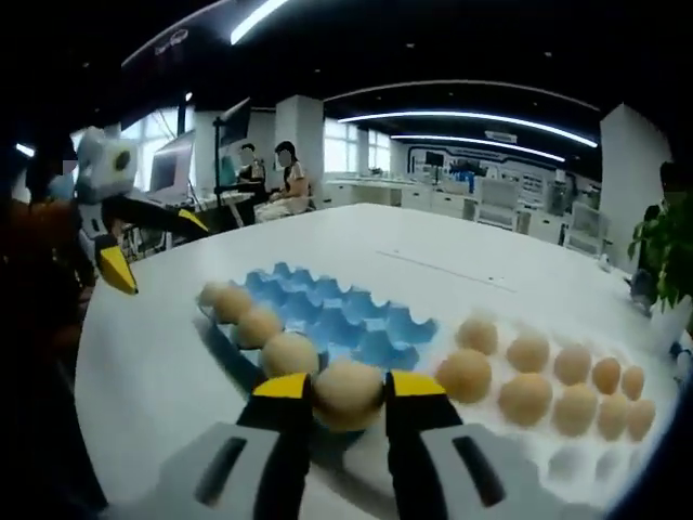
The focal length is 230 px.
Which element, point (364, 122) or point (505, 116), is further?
point (364, 122)

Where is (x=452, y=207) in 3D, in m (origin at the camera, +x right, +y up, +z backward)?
(1.145, 0.677, -2.286)

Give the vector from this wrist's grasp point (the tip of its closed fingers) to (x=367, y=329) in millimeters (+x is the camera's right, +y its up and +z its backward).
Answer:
(5, 3, -60)

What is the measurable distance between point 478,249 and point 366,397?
0.52 m

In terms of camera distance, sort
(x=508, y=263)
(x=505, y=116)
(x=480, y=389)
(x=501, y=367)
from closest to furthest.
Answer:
(x=480, y=389), (x=501, y=367), (x=508, y=263), (x=505, y=116)

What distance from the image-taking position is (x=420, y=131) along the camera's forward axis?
527.8 cm

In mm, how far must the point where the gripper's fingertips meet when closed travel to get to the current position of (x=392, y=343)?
63

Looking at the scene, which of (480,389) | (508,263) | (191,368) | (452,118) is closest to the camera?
(480,389)

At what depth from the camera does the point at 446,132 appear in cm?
496.3

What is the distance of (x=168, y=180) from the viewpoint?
567 mm

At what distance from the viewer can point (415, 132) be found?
536.5 cm

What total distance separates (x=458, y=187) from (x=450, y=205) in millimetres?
289

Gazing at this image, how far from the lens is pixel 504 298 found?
29.0cm

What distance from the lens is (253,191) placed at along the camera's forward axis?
229.0 cm

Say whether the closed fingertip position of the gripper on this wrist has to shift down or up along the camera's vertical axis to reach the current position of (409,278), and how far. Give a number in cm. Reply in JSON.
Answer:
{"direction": "up", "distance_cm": 3.9}

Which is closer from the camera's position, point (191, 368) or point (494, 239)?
point (191, 368)

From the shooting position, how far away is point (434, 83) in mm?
2680

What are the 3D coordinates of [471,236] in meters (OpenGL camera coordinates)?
(0.371, 0.096, -0.614)

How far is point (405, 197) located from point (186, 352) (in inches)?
108.31

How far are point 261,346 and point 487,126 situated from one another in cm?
633.4

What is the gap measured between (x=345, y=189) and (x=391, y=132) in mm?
3942

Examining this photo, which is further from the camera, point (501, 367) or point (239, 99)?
point (239, 99)

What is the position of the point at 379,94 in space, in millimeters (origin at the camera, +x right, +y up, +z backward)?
(604, 3430, -3515)

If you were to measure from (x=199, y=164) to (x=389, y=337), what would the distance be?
4683mm

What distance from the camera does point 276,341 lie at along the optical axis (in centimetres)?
14.3

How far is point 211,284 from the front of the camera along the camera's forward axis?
22.5cm

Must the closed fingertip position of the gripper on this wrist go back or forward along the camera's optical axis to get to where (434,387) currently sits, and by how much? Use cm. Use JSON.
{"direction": "back", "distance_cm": 4.3}
